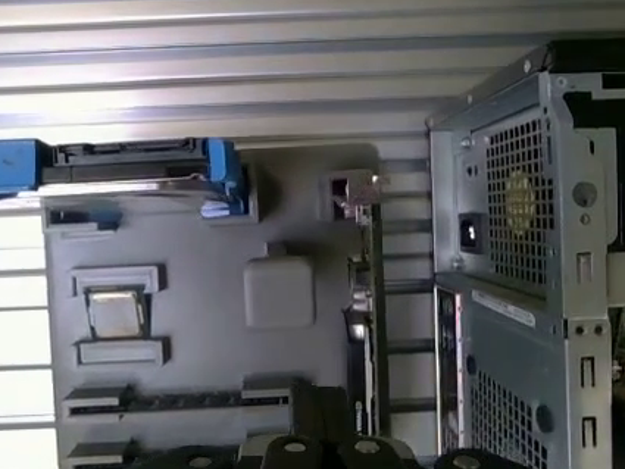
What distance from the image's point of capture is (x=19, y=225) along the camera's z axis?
0.365 metres

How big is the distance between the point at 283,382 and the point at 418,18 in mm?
250

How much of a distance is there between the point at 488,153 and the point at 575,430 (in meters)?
0.155

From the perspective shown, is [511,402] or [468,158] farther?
[468,158]

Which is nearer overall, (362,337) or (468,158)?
(362,337)

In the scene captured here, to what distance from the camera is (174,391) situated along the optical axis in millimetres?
368

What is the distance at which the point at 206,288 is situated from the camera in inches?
14.48

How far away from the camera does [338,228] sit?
374 millimetres

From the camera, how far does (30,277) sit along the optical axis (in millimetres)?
366

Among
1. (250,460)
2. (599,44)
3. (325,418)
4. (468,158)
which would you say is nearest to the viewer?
(250,460)

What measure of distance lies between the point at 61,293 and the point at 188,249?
0.283ft

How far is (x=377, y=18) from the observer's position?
378 mm

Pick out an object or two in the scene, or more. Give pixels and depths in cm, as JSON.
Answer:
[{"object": "holder", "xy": [187, 309], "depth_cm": 36.8}]

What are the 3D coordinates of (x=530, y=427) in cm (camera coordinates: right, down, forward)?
(9.2, 8.1, 25.1)

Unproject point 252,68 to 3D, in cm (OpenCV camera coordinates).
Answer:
(-3.9, -10.8, 37.4)

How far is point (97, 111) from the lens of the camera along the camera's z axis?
36.8cm

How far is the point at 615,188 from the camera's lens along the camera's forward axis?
8.58 inches
